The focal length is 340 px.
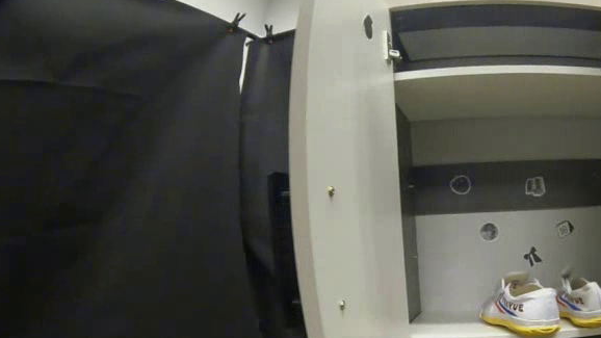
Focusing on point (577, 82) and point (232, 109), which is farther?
point (232, 109)

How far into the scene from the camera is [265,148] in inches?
44.75

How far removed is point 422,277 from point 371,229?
42.5cm

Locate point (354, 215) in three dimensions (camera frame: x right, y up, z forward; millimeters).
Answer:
(46, -45, 279)

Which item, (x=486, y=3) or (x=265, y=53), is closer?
(x=486, y=3)

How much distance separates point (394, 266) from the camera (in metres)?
0.385

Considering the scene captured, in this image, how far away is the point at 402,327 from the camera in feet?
1.265

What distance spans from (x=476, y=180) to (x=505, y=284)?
28.8 centimetres

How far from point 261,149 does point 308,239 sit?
952mm

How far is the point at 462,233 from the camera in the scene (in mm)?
620

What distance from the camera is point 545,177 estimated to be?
0.555m

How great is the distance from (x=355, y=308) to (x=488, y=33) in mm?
564

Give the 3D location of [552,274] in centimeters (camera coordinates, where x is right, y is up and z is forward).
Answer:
(51.9, -23.9, 51.2)

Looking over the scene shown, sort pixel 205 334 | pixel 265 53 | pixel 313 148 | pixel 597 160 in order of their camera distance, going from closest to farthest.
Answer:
pixel 313 148, pixel 597 160, pixel 205 334, pixel 265 53

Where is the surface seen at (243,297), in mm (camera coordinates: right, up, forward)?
(-208, -448, 1000)

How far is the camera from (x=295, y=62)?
0.231 metres

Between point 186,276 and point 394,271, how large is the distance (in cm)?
70.8

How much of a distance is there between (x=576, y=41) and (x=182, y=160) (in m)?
1.028

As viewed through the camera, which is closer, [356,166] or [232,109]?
[356,166]

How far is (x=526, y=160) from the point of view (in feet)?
1.899

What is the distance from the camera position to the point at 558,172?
21.34 inches

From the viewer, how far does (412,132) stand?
700 mm

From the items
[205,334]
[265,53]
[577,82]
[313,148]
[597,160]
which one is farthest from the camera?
[265,53]
